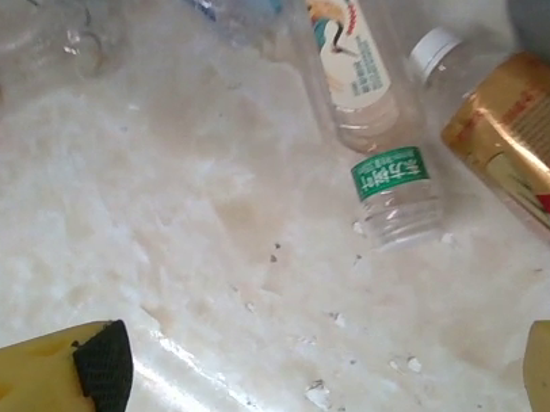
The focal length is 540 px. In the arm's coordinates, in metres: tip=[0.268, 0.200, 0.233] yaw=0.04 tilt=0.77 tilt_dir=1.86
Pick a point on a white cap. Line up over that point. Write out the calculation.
White cap: at (435, 52)
Where the gripper would land: (415, 317)
Gap right in the image ≈ 0.021 m
Gap up in the image ≈ 0.136 m
Image right, in the arm's axes = (cos(yaw), sin(yaw)) = (cos(0.04), sin(0.04)) = (0.999, 0.040)
Image up, in the arm's axes = (-sin(yaw), cos(yaw)) = (-0.040, 0.999)
Move = gap right × image right + gap up × image up = 0.021 × (0.999, 0.040) + 0.136 × (-0.040, 0.999) = (0.016, 0.137) m
New position = tip + move = (0.268, 0.200) + (0.016, 0.137) = (0.284, 0.337) m
Distance to move = √(0.016² + 0.137²) = 0.138 m
Lined up before the move (within 0.02 m)? 0.138 ≥ 0.02, so no
